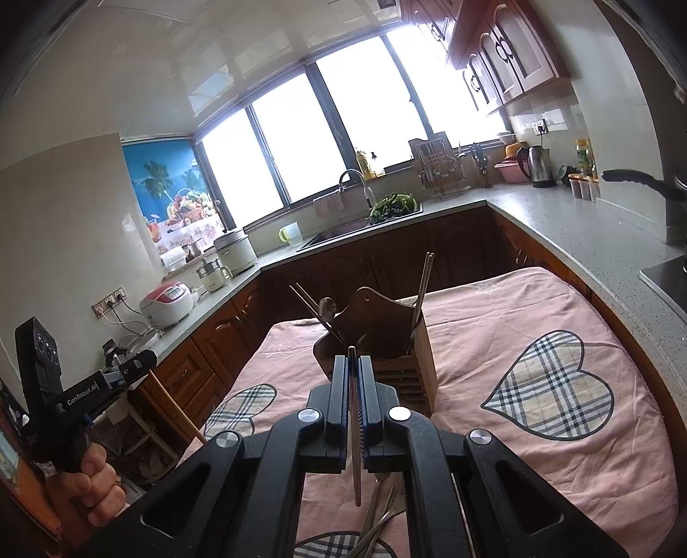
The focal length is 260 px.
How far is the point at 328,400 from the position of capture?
0.300 ft

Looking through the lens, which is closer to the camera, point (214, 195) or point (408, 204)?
point (408, 204)

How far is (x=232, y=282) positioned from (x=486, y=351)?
1559 mm

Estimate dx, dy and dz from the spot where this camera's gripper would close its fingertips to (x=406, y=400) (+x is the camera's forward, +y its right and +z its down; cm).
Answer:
(21.4, 7.9, 11.1)

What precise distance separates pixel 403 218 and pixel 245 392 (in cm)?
114.1

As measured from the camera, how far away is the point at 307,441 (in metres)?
0.073

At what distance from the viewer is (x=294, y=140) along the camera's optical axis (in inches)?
76.04

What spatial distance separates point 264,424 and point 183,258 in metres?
1.730

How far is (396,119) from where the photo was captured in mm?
1674

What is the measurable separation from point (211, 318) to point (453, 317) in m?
1.169

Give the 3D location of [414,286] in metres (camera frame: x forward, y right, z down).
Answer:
(1.475, 0.371, -0.048)

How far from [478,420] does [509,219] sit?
835 millimetres

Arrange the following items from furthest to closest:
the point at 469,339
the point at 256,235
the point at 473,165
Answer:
the point at 256,235 → the point at 473,165 → the point at 469,339

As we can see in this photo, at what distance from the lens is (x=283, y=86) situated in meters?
1.704

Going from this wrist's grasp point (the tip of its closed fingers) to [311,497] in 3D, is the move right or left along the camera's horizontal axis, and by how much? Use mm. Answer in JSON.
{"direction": "left", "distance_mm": 52}

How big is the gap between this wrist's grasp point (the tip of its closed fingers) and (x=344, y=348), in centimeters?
26.8

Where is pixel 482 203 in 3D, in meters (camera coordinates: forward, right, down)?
(1.150, 0.669, -0.455)

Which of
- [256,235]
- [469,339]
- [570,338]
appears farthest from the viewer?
[256,235]

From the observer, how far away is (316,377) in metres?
0.515

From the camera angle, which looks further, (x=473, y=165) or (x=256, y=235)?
(x=256, y=235)

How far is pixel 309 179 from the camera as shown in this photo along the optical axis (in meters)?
2.070

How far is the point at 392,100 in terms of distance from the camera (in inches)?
63.29

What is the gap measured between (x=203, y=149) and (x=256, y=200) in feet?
2.805

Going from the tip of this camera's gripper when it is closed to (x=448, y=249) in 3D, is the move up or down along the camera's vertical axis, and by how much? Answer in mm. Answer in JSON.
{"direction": "up", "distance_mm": 274}

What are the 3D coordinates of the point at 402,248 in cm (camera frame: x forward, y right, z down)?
(138.7, 28.6, -24.8)

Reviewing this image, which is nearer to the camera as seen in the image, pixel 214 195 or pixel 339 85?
pixel 339 85

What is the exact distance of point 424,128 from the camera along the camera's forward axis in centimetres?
164.8
